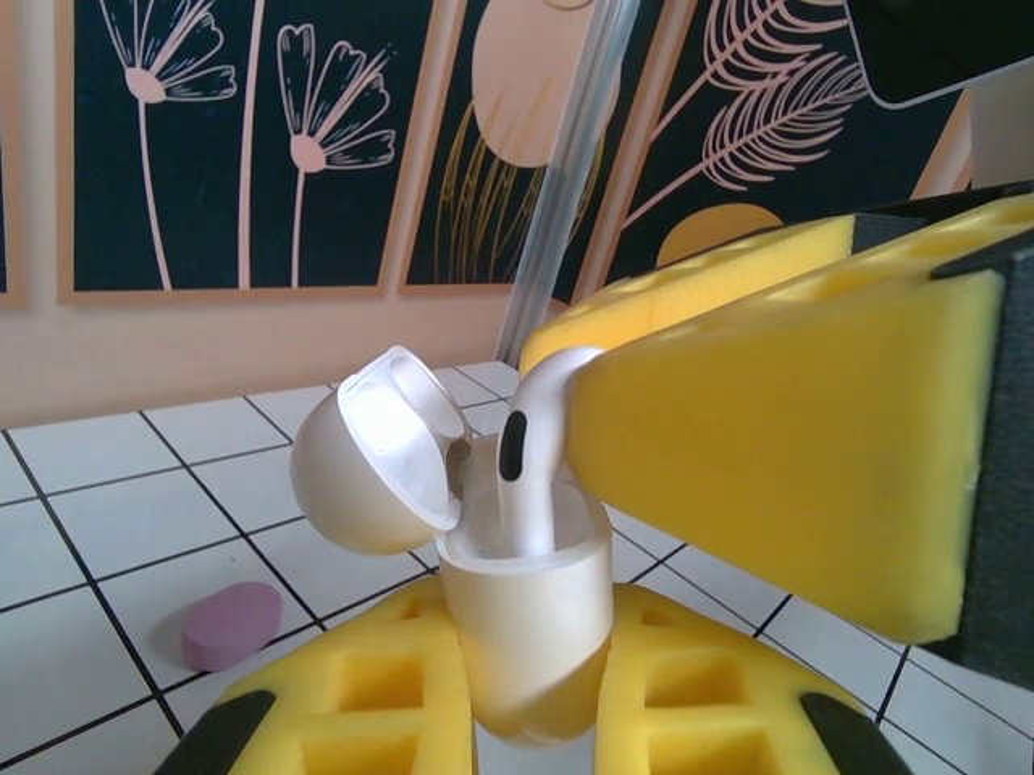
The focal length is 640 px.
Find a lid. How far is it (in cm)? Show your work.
Position in the image: (378, 452)
Edge pixels: (335, 393), (434, 536)
Span in pixels = sqrt((434 - 335)^2 + (536 - 393)^2) = 174 px
Real span ≈ 1.9 cm
Distance = focal length * real span / span in pixels = 640 * 1.9 / 174 = 7.0 cm
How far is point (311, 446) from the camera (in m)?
0.071
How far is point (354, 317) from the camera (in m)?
0.738
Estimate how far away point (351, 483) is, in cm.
6.8
